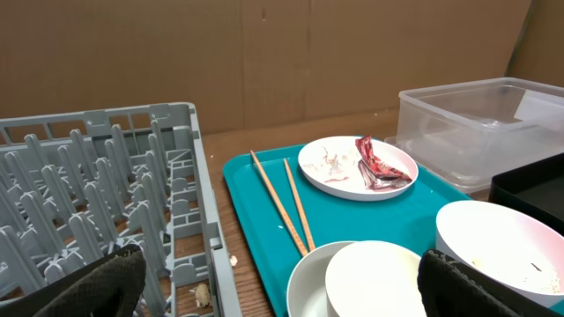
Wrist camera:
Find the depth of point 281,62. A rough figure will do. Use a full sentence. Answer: The depth of point 281,62 is 60 cm.
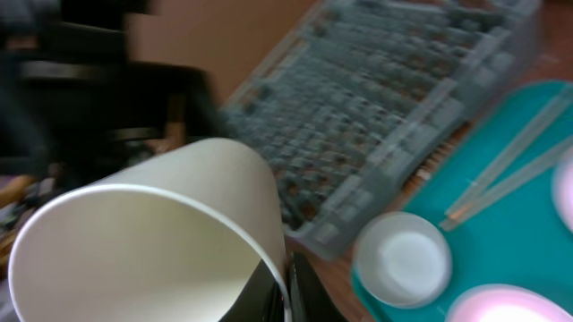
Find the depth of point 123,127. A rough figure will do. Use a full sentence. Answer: The depth of point 123,127 is 21 cm.
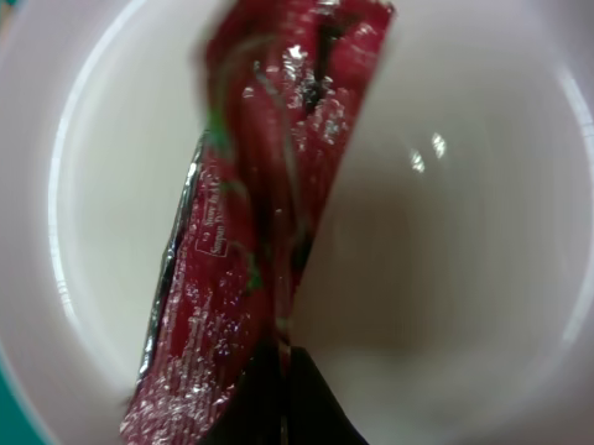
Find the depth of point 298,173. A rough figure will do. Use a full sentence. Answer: The depth of point 298,173 is 11 cm.
